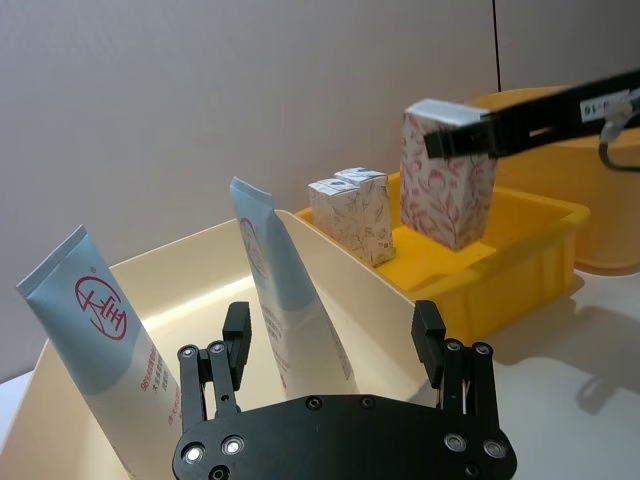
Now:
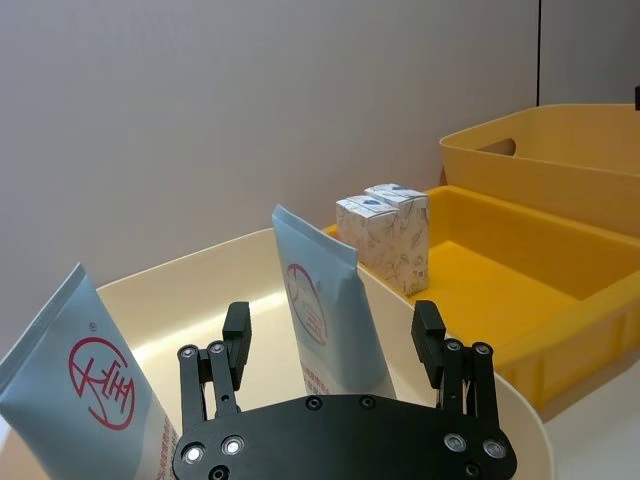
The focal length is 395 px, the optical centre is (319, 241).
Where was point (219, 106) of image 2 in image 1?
[202, 106]
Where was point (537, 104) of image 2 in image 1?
[499, 90]
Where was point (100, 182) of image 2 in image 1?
[102, 176]
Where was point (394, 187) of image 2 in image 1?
[359, 170]
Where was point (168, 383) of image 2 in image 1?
[167, 347]
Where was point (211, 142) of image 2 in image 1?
[197, 138]
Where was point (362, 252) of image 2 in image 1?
[329, 226]
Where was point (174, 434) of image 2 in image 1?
[160, 358]
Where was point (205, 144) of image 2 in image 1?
[191, 140]
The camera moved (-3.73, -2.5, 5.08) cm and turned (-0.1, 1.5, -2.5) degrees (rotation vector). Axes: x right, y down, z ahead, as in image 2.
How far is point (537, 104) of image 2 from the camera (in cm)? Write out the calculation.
In image 1: (499, 90)
Lens distortion: small
Without the rotation = (499, 90) rotated by (0.1, -1.5, 2.5) degrees = (493, 99)
Shift in x = 493 - 537 = -44 px
Pixels from centre = 493 - 319 = 174 px
Depth = (focal length * move right - pixels from centre * move ahead) / shift = (395 * (-3.73) - 174 * 5.08) / (-44) = (-1473.35 - 883.92) / (-44) = -2357.27 / (-44) = 53.6 cm
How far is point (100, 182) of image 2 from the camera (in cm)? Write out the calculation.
In image 1: (102, 176)
Lens distortion: small
Without the rotation = (102, 176) rotated by (0.1, -1.5, 2.5) degrees = (91, 165)
Shift in y = 165 - 182 = -17 px
Pixels from centre = 165 - 241 = -76 px
Depth = (focal length * move down - pixels from centre * move ahead) / shift = (395 * (-2.5) - (-76) * 5.08) / (-17) = (-987.5 - (-386.08)) / (-17) = -601.42 / (-17) = 35.4 cm
